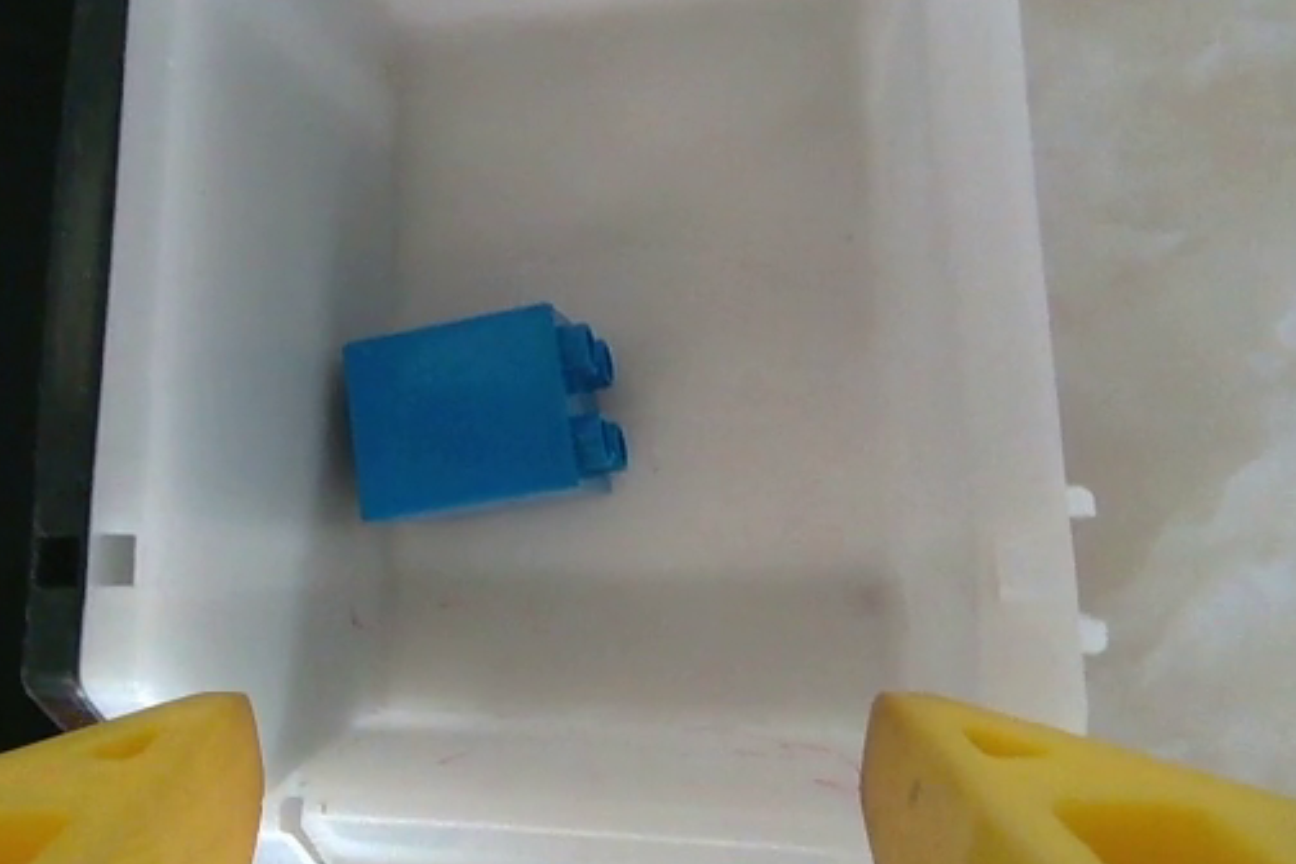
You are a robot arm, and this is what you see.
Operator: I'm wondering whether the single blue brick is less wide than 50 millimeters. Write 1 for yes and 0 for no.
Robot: 1
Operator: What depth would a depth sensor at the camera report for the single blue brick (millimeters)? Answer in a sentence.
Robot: The z-distance from the camera to the single blue brick is 171 millimeters.
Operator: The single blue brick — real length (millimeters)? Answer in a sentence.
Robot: Measured end to end, the single blue brick is approximately 51 millimeters.
